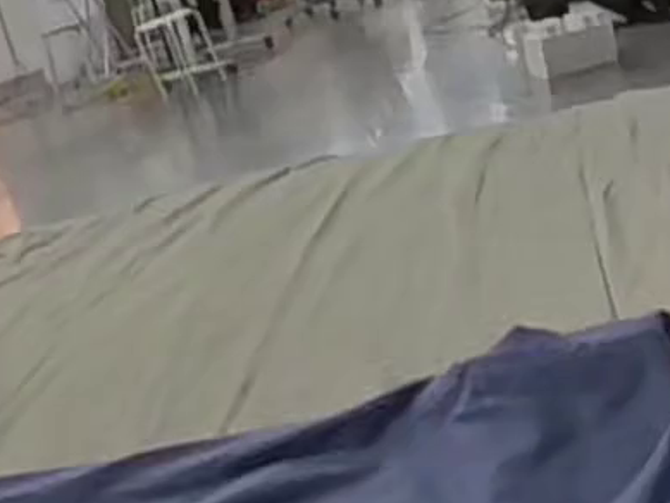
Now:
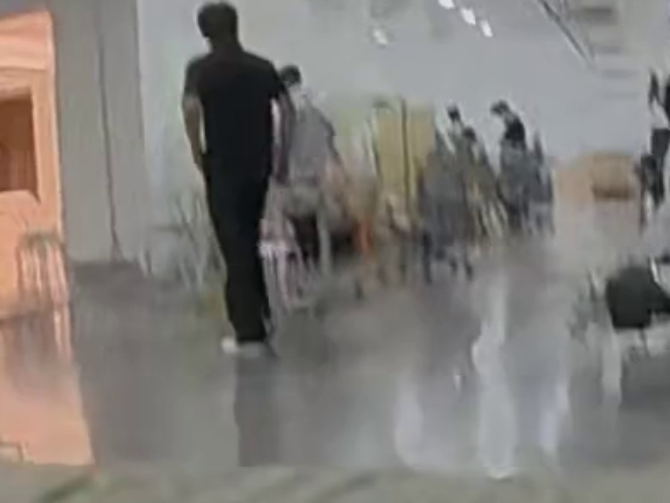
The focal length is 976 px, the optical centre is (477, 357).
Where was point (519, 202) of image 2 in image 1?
out of view
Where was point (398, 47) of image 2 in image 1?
out of view
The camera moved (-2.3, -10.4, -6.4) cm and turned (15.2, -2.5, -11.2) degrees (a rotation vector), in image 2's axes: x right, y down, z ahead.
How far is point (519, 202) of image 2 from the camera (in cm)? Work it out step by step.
Same point in image 1: out of view, so can't triangulate
Depth ≈ 726.9 cm
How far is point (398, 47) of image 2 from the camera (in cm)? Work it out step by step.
Same point in image 1: out of view, so can't triangulate
Depth ≈ 759.0 cm
